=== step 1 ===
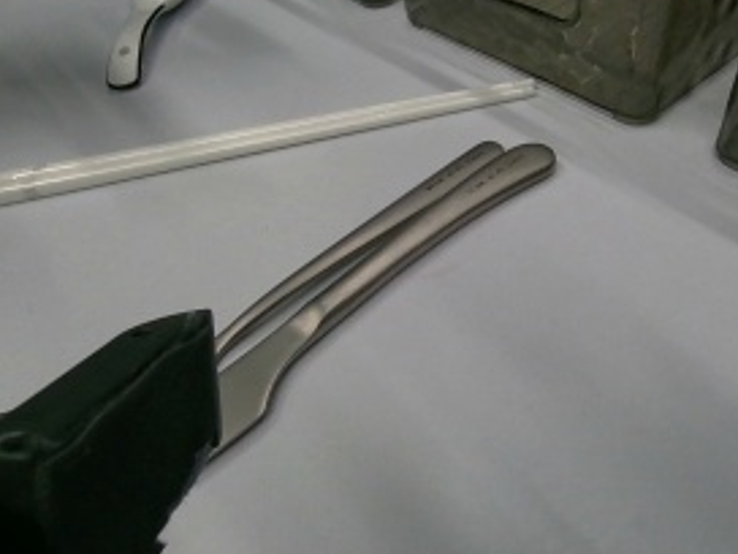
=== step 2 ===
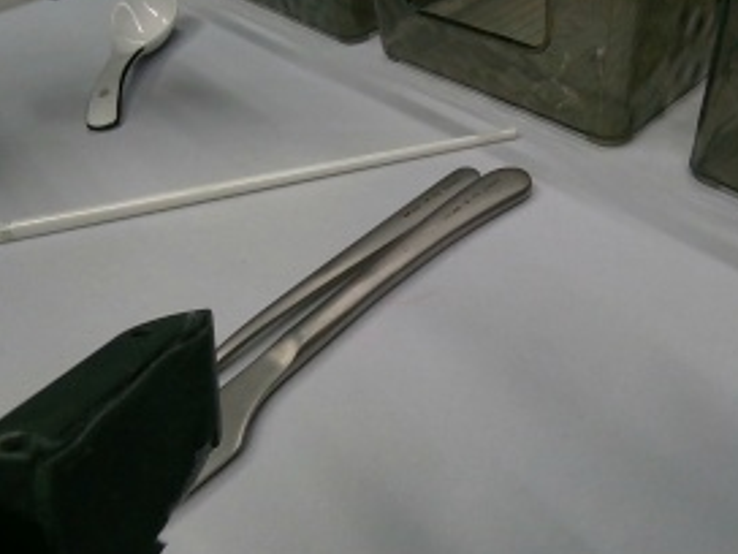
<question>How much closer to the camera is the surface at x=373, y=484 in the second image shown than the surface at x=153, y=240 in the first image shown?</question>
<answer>82 millimetres</answer>
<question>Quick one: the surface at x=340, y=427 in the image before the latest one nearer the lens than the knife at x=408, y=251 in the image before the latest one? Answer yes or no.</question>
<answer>yes</answer>
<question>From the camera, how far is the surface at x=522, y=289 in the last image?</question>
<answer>184 millimetres</answer>
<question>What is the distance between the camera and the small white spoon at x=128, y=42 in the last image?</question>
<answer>379 millimetres</answer>
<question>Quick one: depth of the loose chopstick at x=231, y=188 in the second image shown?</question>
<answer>254 millimetres</answer>
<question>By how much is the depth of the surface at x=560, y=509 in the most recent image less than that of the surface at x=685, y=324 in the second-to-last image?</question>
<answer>25 millimetres</answer>
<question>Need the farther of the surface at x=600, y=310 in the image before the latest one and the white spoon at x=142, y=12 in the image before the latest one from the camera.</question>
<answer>the white spoon at x=142, y=12 in the image before the latest one</answer>
